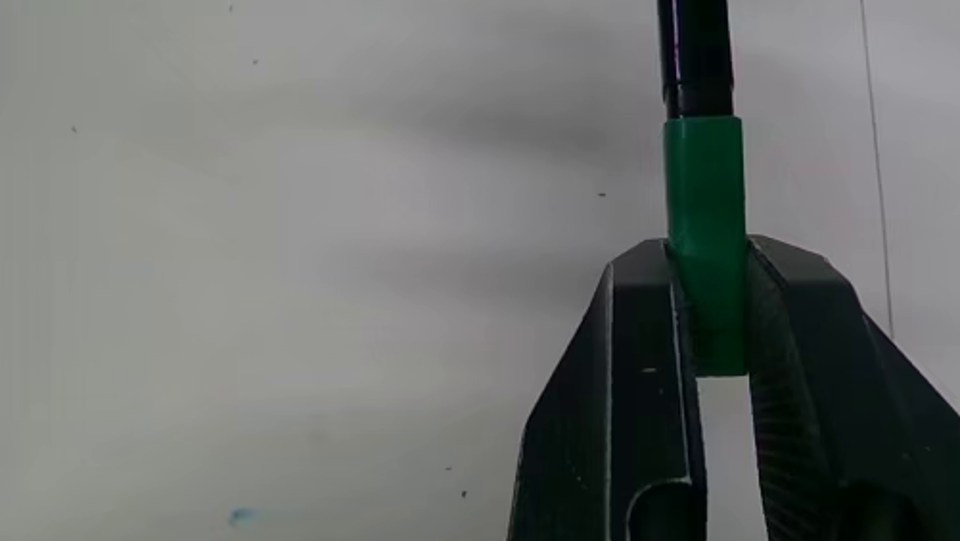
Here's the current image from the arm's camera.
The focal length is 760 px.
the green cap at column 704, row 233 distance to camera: 9.4 cm
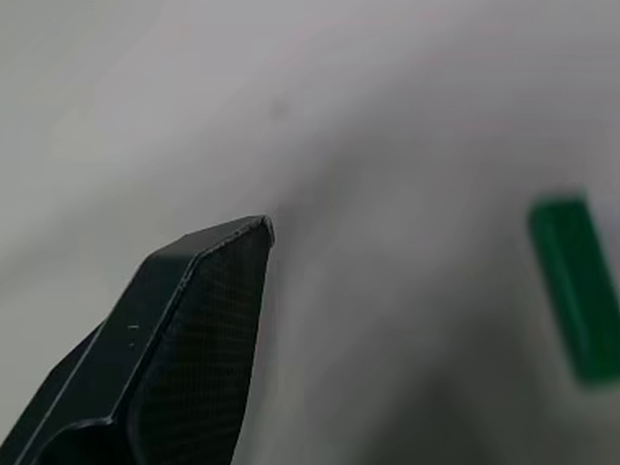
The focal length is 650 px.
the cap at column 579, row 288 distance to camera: 11.4 cm
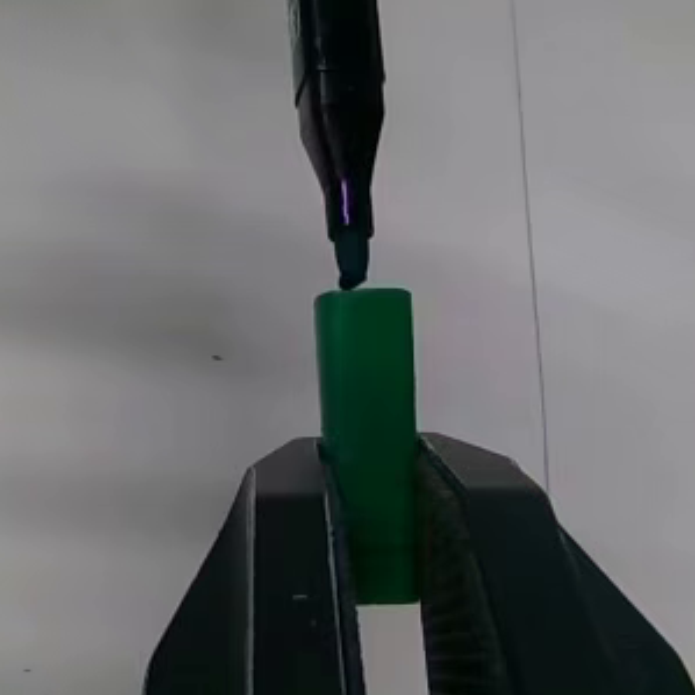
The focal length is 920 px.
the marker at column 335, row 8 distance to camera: 11.3 cm
